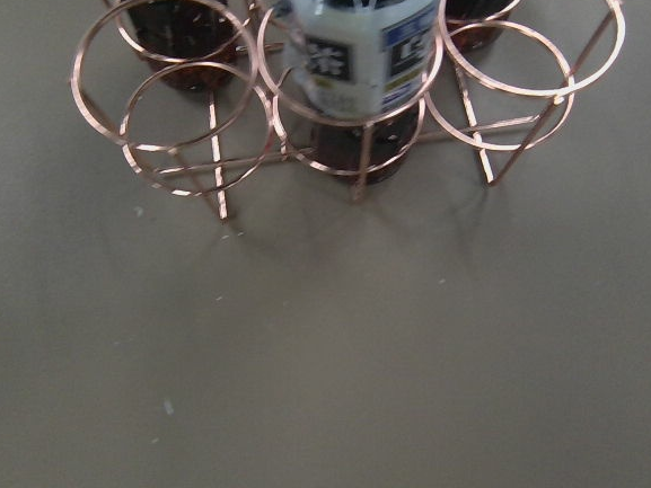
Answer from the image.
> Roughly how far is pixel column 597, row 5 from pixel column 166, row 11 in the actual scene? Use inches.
about 12.2 in
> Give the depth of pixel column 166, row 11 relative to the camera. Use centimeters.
about 29.3 cm
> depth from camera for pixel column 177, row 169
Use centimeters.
about 35.4 cm
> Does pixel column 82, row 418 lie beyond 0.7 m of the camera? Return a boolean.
false
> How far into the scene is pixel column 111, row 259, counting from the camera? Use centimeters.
about 34.1 cm
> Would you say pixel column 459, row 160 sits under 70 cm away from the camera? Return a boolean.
true
